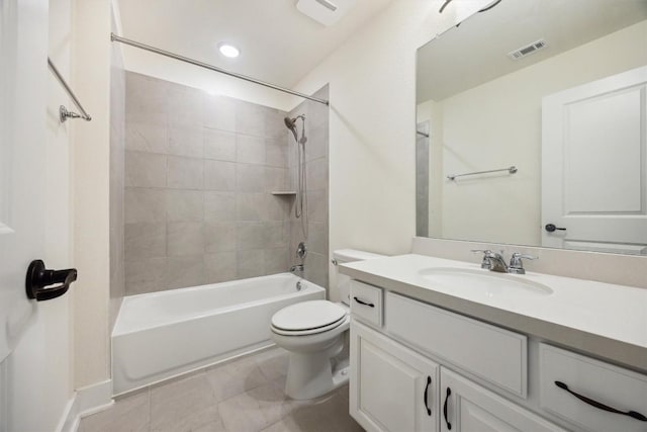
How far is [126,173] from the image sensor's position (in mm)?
2008

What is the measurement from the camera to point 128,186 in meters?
2.02

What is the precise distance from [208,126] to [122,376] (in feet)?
6.62

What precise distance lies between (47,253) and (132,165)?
126cm

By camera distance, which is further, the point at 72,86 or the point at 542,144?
the point at 72,86

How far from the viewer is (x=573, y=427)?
527 millimetres

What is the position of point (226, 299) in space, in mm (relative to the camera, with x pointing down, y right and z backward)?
(812, -935, -2354)

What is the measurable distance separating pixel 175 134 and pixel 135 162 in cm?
41

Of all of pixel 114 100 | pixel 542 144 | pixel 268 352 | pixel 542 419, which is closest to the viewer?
pixel 542 419

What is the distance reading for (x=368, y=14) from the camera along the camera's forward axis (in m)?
1.69

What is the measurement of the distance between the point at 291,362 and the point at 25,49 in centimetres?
159

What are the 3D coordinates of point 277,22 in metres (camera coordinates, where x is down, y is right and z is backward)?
(-1.39, -0.33, -1.75)

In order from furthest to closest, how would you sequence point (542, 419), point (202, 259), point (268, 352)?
point (202, 259) → point (268, 352) → point (542, 419)

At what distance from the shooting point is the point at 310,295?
2162 mm

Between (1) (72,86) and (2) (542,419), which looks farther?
(1) (72,86)

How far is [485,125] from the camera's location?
119 cm

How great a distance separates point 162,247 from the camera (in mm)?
2156

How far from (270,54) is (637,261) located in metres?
2.54

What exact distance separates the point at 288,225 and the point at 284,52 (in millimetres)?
1689

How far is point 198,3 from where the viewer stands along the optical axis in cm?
160

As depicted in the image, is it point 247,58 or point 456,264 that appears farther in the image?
point 247,58

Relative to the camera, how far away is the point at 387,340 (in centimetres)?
93

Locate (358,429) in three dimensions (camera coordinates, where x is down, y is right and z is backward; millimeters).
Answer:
(1060, 173, -1208)
